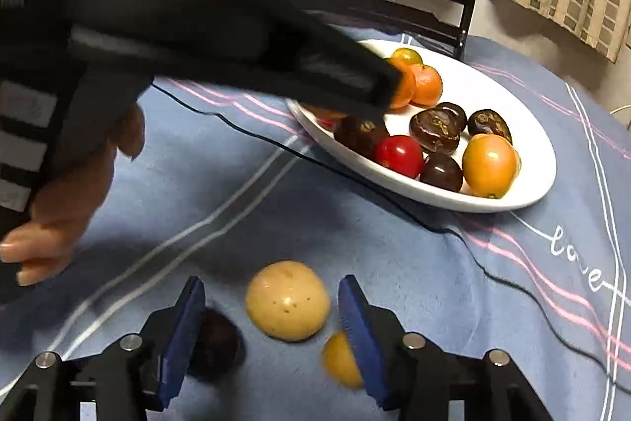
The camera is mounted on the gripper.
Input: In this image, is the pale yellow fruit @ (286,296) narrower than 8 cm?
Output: Yep
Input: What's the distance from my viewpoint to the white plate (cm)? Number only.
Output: 27.1
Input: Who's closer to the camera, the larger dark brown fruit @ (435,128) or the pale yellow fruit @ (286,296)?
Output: pale yellow fruit
